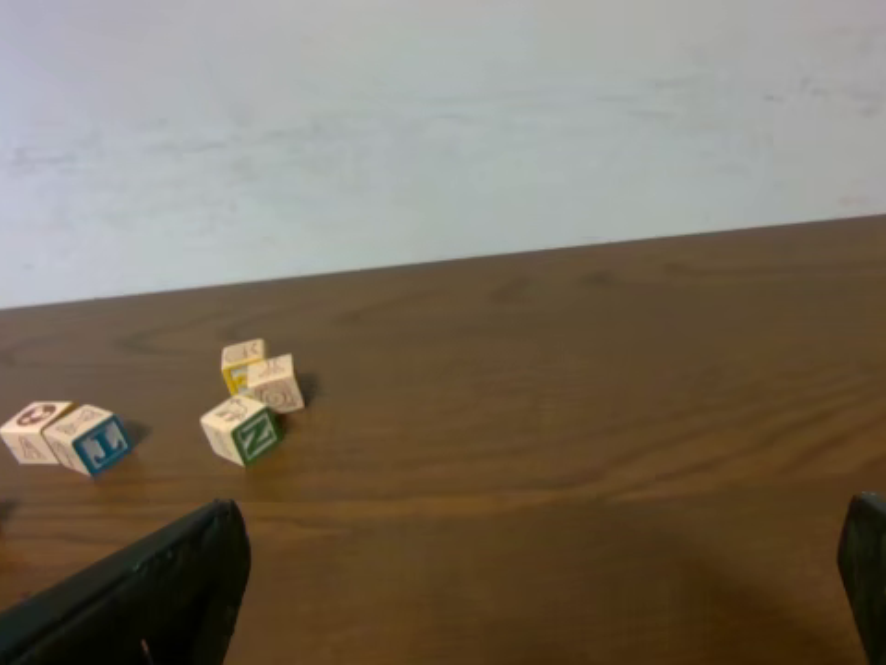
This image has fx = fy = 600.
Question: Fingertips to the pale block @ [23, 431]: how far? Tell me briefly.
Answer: The distance from the fingertips to the pale block @ [23, 431] is 42.5 cm.

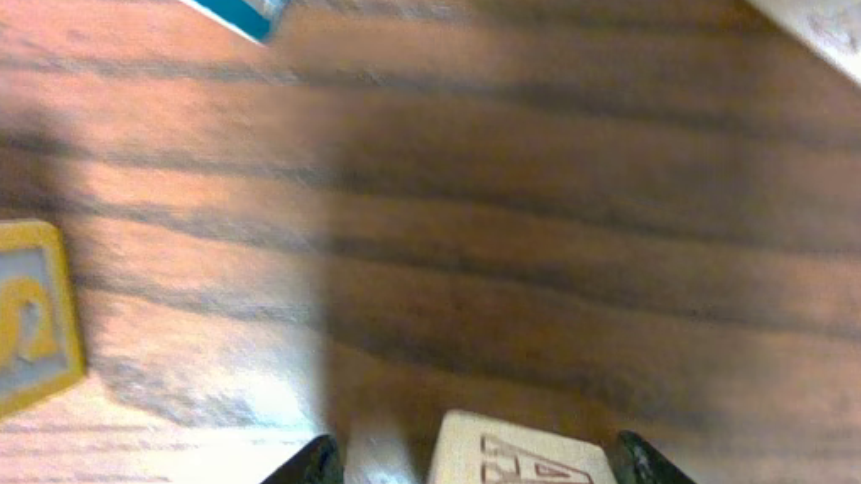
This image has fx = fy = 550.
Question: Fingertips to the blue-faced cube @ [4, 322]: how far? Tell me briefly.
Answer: The distance from the fingertips to the blue-faced cube @ [4, 322] is 7.7 cm.

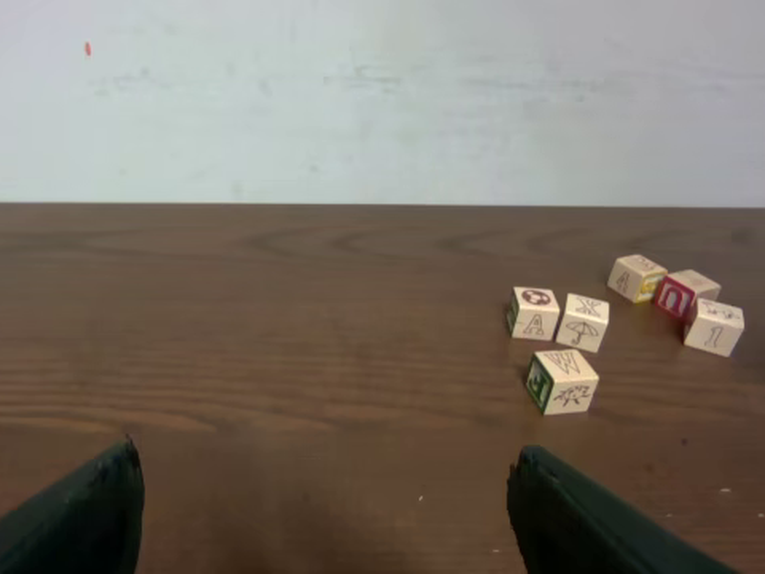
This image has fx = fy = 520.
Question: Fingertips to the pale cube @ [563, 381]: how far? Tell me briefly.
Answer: The distance from the fingertips to the pale cube @ [563, 381] is 26.4 cm.

